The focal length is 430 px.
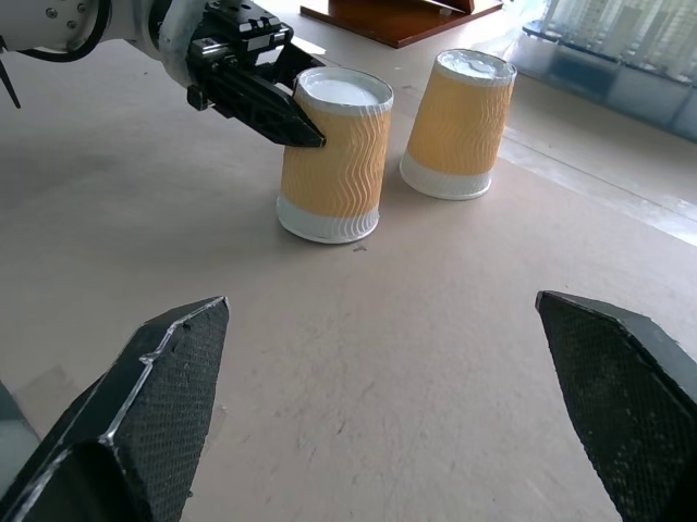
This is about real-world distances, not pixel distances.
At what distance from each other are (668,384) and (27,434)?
0.727ft

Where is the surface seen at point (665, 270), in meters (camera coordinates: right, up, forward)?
(0.206, -0.006, 0.269)

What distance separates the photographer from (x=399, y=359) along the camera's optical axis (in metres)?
0.21

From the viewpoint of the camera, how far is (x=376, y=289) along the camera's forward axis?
0.803ft

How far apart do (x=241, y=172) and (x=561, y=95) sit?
37.2 centimetres

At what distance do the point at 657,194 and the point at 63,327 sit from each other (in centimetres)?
41.8

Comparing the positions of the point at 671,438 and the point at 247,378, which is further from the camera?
the point at 247,378

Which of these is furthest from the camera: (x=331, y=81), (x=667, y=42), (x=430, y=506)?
(x=667, y=42)

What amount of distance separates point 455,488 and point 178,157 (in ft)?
0.95

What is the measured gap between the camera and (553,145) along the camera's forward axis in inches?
15.09

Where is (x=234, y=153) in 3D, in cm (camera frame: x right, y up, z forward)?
(-8.5, 8.5, 33.6)

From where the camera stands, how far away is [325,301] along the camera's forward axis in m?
0.24

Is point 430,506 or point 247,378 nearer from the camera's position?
point 430,506

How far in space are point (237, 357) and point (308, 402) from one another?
0.140 ft

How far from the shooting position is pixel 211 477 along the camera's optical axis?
170mm

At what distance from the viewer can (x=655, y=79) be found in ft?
1.39

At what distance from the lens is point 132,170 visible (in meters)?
0.31

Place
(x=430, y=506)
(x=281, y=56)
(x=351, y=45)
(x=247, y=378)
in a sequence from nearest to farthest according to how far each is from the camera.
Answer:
(x=430, y=506) < (x=247, y=378) < (x=281, y=56) < (x=351, y=45)

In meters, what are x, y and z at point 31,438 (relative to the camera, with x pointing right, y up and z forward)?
(-0.131, -0.075, 0.177)

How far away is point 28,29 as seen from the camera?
23.6 cm

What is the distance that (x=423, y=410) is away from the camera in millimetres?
195

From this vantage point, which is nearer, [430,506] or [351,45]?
[430,506]

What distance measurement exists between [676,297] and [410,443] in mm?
193
